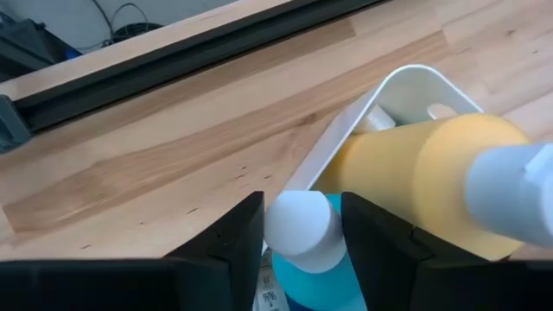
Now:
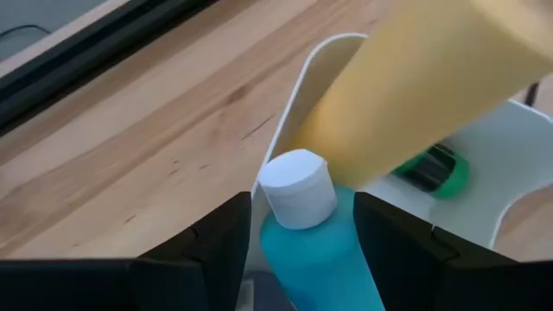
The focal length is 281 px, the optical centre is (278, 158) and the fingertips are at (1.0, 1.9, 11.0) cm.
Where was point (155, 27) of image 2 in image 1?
[251, 46]
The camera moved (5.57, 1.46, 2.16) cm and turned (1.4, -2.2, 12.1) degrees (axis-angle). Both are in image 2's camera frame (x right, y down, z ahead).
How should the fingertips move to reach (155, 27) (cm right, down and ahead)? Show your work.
Match in image 1: (251, 46)
Lens distortion: small
With the camera's turn undone = (251, 46) rotated by (-1.4, 2.2, -12.1) degrees = (240, 61)
Disparity in x = 240 − 155 = 85 px
Pixels from centre = 240 − 278 = -38 px
Depth = (focal length × move right − pixels from centre × move ahead) ÷ disparity = (281 × 5.57 − (-38) × 2.16) ÷ 85 = (1565.17 − (-82.08)) ÷ 85 = 1647.25 ÷ 85 = 19.4 cm
Right of the camera = (x − centre x) × depth ÷ focal length = (155 − 278) × 19.4 ÷ 281 = -8.5 cm
Down from the camera = (y − centre y) × depth ÷ focal length = (27 − 158) × 19.4 ÷ 281 = -9.0 cm
From the fingertips = (right, down, depth) − fingertips = (-8.5, -9.0, 19.4) − (1.0, 1.9, 11.0) = (-9.5, -10.9, 8.4) cm
Between the fingers? no
